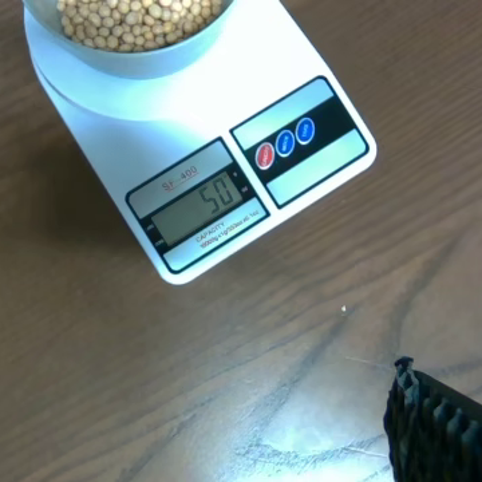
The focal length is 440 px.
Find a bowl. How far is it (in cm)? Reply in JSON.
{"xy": [151, 64], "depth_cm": 22.0}
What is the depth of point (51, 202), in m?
0.276
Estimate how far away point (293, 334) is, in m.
0.260
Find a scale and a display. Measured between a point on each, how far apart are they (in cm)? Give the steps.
Scale: pixel (220, 142), depth ≈ 25.6 cm
Display: pixel (214, 196), depth ≈ 25.5 cm
Offset across the image ≈ 3.2 cm
Depth offset = 25.6 - 25.5 = 0.1 cm
Total distance = √(offset across the image² + depth offset²) = √(3.2² + 0.1²) = 3.2 cm
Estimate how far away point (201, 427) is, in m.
0.254
